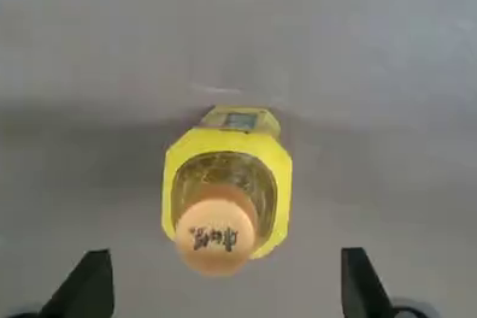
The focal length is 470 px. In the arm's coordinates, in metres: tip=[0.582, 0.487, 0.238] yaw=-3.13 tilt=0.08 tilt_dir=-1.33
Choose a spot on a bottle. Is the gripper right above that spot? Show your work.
Bottle: at (227, 199)
Going straight down, the gripper lands at: (231, 252)
Gap right in the image: about -0.001 m
Gap up in the image: about 0.017 m
Image right, in the arm's axes = (cos(yaw), sin(yaw)) = (cos(-3.13), sin(-3.13)) = (-1.000, -0.012)
Image up, in the arm's axes = (-sin(yaw), cos(yaw)) = (0.012, -1.000)
Move = gap right * image right + gap up * image up = -0.001 * (-1.000, -0.012) + 0.017 * (0.012, -1.000) = (0.001, -0.017) m
Goal = tip + move = (0.582, 0.487) + (0.001, -0.017) = (0.583, 0.470) m
Distance to move = sqrt(0.001^2 + (-0.017)^2) = 0.017 m
Lined up (within 0.02 m)? 0.017 < 0.02, so yes
